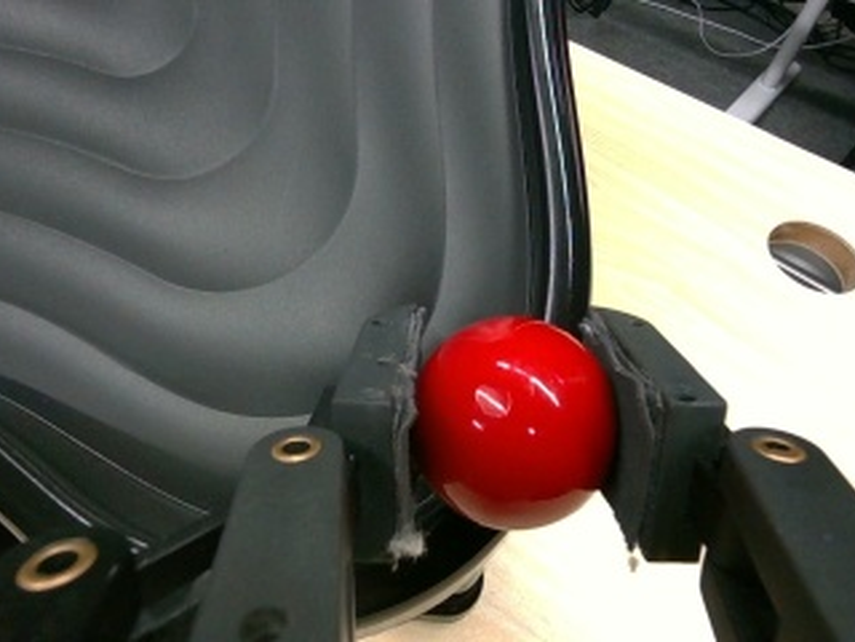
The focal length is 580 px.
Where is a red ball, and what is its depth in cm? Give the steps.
Pixel: (517, 418)
Endpoints: (515, 316), (515, 528)
Apparent size = 528 - 316 = 212 px
Actual size ~ 3.2 cm
Distance from the camera = focal length * actual size / apparent size = 580 * 3.2 / 212 = 8.8 cm
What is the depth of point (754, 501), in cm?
6.2
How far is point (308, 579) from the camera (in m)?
0.051
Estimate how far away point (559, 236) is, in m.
0.129
